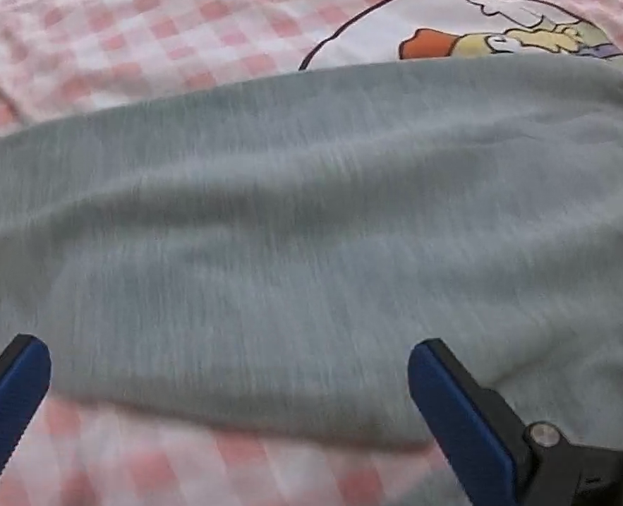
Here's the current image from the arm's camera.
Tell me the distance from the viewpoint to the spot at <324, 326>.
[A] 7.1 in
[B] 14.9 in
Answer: [A]
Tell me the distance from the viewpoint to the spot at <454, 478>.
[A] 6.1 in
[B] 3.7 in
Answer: [A]
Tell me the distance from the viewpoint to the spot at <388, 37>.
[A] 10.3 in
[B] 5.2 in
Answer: [A]
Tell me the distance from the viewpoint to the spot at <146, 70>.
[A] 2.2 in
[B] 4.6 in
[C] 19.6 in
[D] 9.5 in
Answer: [D]
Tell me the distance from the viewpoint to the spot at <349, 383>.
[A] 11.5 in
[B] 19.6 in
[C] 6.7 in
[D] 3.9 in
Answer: [C]
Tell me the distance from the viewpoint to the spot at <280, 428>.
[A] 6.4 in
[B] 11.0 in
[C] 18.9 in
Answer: [A]
